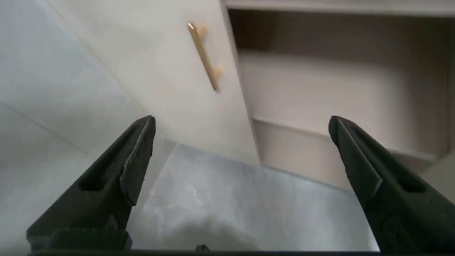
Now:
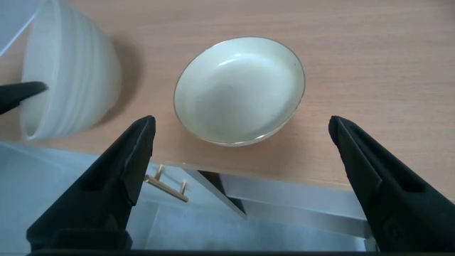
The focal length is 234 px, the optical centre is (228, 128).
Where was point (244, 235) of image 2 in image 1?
[255, 187]
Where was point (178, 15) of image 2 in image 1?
out of view
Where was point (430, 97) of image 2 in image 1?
out of view
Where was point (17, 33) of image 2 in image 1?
out of view
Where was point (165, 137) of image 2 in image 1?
out of view
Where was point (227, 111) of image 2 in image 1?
out of view
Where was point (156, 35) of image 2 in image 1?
out of view
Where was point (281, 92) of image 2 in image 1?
out of view
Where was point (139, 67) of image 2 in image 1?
out of view
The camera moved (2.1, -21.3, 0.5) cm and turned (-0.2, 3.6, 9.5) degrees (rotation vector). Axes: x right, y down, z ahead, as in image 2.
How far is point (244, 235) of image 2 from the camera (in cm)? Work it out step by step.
In image 1: (255, 187)
Lens distortion: small
Without the rotation = (255, 187) rotated by (0.2, -3.6, -9.5) degrees = (249, 182)
Shift in y = 182 - 235 = -53 px
Pixels from centre = 182 - 128 = 54 px
Depth = (focal length × move down - pixels from centre × move ahead) / shift = (234 × (-21.3) - 54 × 0.5) / (-53) = (-4984.2 - 27) / (-53) = -5011.2 / (-53) = 94.6 cm
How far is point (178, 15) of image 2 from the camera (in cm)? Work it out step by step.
In image 1: out of view, so can't triangulate
Depth by eye ≈ 47.0 cm
